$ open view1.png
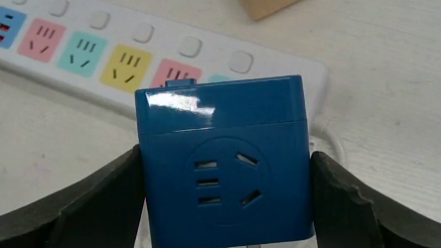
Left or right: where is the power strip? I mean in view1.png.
Left
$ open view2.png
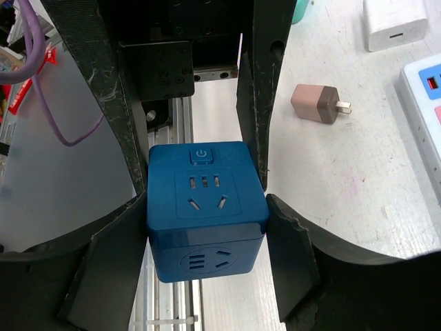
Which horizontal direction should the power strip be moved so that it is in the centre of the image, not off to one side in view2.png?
Left
